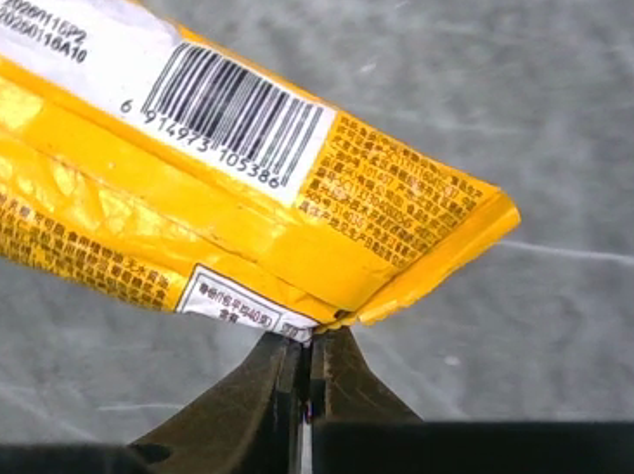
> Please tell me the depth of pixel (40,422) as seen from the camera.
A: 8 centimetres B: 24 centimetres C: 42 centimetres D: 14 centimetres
B: 24 centimetres
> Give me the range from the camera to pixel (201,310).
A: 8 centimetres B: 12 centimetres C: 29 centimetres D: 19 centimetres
B: 12 centimetres
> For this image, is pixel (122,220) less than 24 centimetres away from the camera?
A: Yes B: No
A: Yes
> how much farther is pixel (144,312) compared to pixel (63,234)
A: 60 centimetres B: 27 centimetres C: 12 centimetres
C: 12 centimetres
